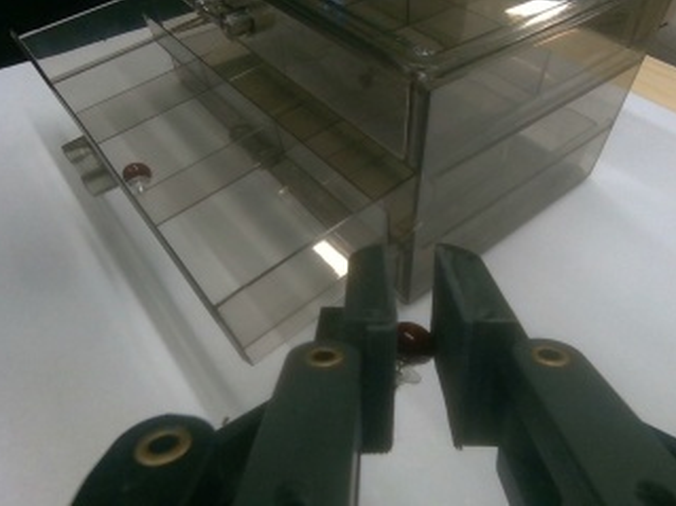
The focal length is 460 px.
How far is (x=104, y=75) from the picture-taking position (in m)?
0.293

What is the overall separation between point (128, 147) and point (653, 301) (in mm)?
287

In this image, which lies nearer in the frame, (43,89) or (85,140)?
(85,140)

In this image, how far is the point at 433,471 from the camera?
156mm

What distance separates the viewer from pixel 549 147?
0.604 ft

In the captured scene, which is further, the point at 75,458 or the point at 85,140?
the point at 85,140

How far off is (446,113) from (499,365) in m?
0.080

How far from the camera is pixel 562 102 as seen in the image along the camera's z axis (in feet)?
0.549

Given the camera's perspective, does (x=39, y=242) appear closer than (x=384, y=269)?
No

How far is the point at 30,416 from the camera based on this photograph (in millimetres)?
179

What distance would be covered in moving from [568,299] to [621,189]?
83mm

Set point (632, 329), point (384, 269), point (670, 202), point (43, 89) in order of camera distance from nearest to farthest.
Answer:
1. point (384, 269)
2. point (632, 329)
3. point (670, 202)
4. point (43, 89)

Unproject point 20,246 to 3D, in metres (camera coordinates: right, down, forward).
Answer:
(-0.155, -0.003, 0.235)

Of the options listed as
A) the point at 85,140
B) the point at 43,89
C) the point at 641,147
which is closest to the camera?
the point at 85,140

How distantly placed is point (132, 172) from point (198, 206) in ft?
0.152

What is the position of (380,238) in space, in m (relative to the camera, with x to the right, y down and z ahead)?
(0.015, -0.005, 0.164)

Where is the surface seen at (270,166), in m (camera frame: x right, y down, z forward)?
(-0.036, -0.047, 0.251)

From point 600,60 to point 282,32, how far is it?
0.119m

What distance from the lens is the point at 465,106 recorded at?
0.429ft

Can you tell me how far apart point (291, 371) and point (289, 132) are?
153 millimetres

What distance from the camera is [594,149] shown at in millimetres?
218

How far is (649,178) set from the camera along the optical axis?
237 mm

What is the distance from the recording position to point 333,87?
16.0 centimetres
